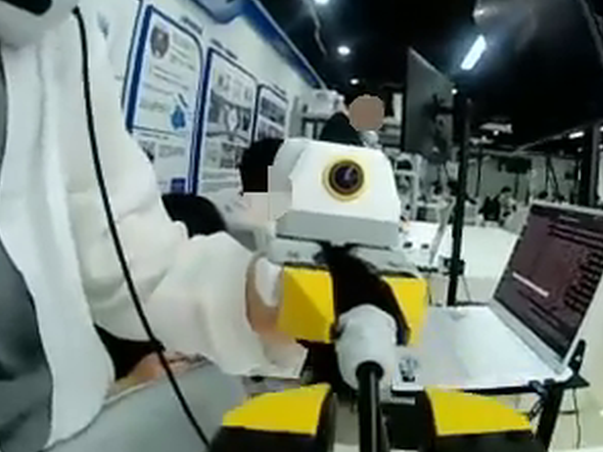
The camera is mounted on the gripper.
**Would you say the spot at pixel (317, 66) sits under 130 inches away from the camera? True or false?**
False.

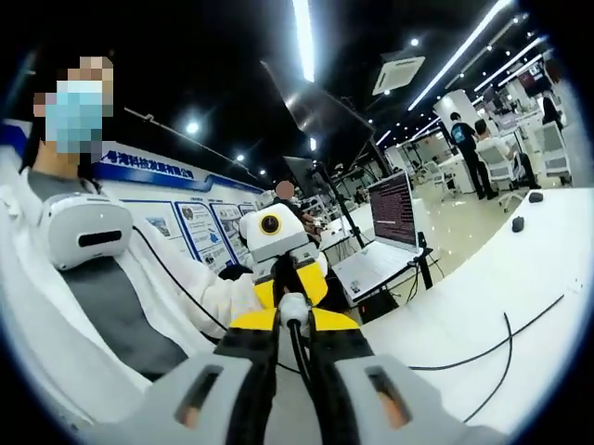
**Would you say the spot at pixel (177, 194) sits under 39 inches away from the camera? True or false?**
False.

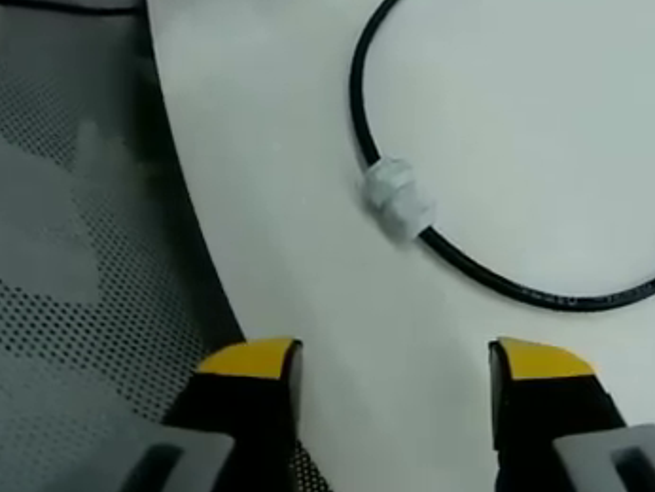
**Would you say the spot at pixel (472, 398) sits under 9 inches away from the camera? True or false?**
True.

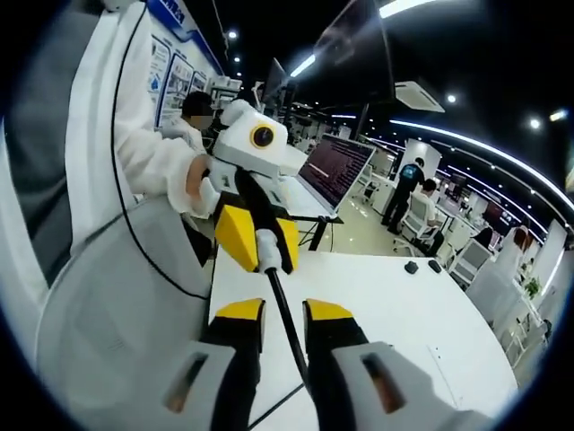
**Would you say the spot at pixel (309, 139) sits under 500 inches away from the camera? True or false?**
True.

